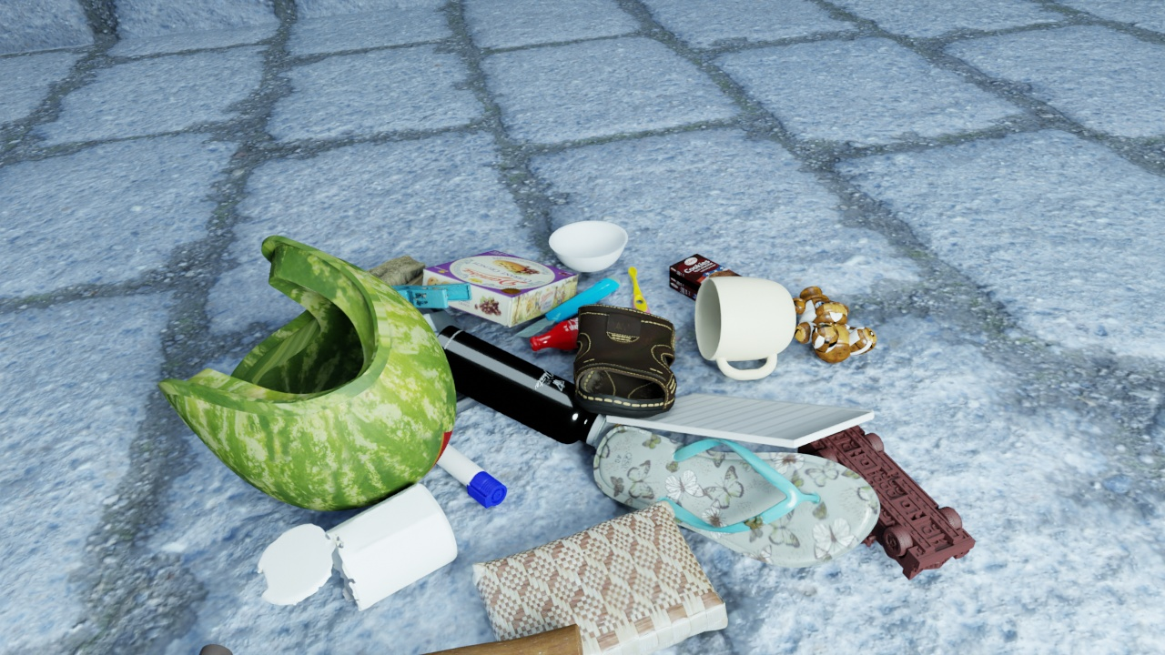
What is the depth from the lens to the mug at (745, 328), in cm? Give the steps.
Opposite edges: (745, 276), (745, 380)
True size across the view ≈ 11.9 cm
Size in the image = 380 - 276 = 104 px
Focal length ≈ 840 px
Distance = focal length * true size / size in the image = 840 * 11.9 / 104 = 96.1 cm
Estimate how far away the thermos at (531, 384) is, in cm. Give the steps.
Opposite edges: (439, 338), (604, 418)
True size across the view ≈ 19.2 cm
Size in the image = sqrt((604 - 439)^2 + (418 - 338)^2) = 183 px
Distance = focal length * true size / size in the image = 840 * 19.2 / 183 = 88.1 cm
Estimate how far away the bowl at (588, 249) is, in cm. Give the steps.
Opposite edges: (548, 242), (627, 242)
True size across the view ≈ 11.1 cm
Size in the image = 627 - 548 = 79 px
Distance = focal length * true size / size in the image = 840 * 11.1 / 79 = 118.0 cm
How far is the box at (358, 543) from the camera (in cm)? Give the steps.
Opposite edges: (262, 594), (451, 527)
True size across the view ≈ 17.1 cm
Size in the image = sqrt((451 - 262)^2 + (594 - 527)^2) = 201 px
Distance = focal length * true size / size in the image = 840 * 17.1 / 201 = 71.5 cm
